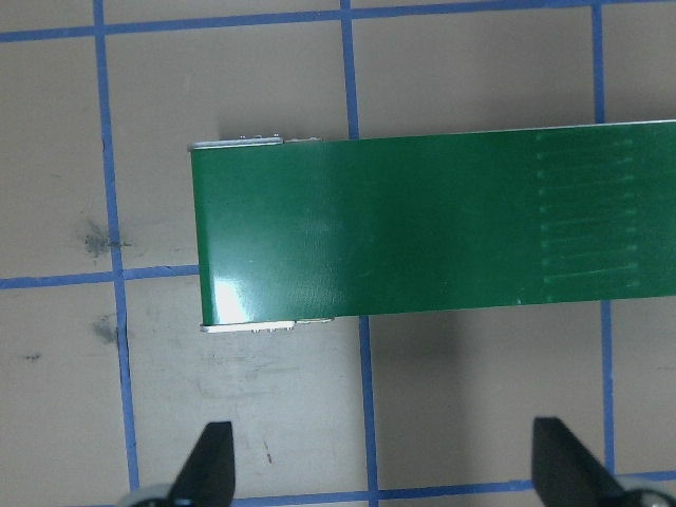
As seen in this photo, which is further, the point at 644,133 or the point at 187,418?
the point at 187,418

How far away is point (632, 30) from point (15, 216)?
0.635 m

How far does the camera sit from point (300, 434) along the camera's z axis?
1.605 ft

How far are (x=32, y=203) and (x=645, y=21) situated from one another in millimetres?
630

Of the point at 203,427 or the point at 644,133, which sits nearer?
the point at 644,133

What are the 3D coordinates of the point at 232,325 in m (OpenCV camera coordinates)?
(-0.094, 0.064, 0.414)

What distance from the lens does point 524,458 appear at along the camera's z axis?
49.0cm

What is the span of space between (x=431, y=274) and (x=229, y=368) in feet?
0.733

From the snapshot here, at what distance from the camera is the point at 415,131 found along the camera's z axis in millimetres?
479

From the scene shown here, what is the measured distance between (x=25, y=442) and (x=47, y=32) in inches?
16.09

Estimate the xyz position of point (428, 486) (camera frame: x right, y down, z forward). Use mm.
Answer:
(85, 238, 491)

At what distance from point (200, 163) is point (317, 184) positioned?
100 millimetres

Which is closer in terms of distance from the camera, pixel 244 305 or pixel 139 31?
pixel 244 305

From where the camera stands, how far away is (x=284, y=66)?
1.565 ft

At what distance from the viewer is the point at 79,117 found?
478mm

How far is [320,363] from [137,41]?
36.4cm

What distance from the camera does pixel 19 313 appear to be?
0.485 meters

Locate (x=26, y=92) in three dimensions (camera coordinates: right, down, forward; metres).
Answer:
(-0.312, -0.156, 0.477)

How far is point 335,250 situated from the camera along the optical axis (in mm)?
415

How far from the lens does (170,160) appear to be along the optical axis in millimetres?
480

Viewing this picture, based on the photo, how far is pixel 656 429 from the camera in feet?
1.606
